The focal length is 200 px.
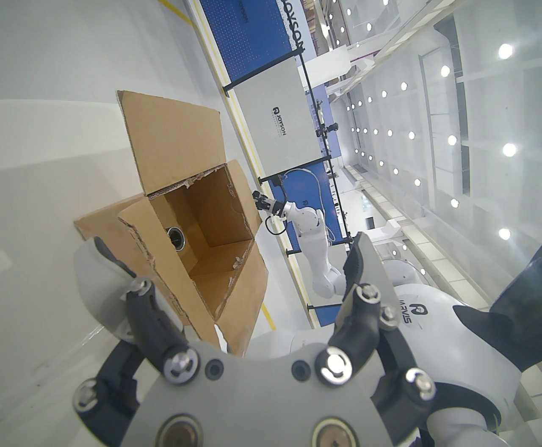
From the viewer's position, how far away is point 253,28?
2398 mm

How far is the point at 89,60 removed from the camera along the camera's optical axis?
3.342 feet

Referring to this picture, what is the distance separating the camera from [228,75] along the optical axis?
2.73 m

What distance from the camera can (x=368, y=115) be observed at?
6816mm

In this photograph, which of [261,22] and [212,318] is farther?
[261,22]

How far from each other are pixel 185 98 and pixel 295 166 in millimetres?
1802

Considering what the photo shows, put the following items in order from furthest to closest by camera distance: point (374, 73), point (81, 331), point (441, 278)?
point (374, 73)
point (441, 278)
point (81, 331)

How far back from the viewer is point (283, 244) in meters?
3.80

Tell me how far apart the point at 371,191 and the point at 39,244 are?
8.11 m

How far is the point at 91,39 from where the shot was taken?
3.433 ft

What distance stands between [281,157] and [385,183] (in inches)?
226.48

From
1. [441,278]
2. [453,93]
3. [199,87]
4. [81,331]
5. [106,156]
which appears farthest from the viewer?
[441,278]

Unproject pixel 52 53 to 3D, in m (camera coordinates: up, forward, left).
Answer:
(0.833, 0.838, 0.989)

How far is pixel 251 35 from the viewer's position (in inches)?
96.22

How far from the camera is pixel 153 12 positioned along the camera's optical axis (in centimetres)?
164.7

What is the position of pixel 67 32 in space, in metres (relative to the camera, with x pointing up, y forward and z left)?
(1.022, 0.914, 1.004)

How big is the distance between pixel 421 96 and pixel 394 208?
3.29m

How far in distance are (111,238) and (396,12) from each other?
676.8 centimetres

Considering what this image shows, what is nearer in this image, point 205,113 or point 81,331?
point 81,331

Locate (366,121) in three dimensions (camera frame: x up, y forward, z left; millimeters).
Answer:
(3703, 6957, -3763)

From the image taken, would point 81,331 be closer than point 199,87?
Yes

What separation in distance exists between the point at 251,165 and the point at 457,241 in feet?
18.14

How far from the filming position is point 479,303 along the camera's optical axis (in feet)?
13.52
